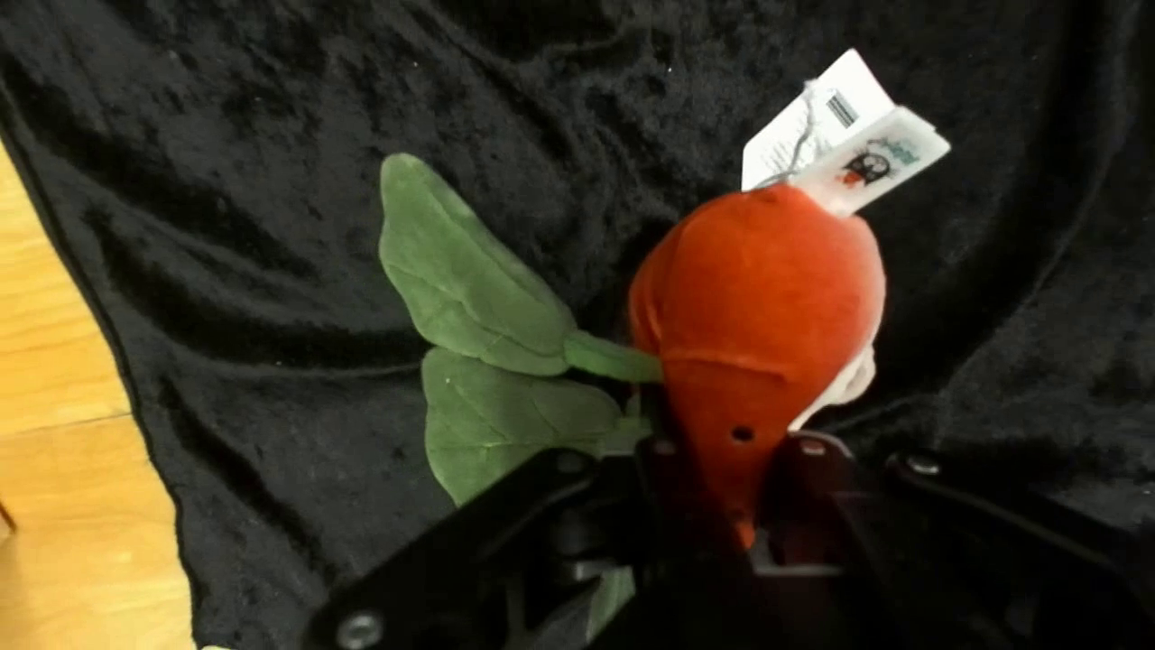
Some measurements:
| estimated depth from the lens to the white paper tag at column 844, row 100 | 0.194 metres. |
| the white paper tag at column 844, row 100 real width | 0.018 metres. |
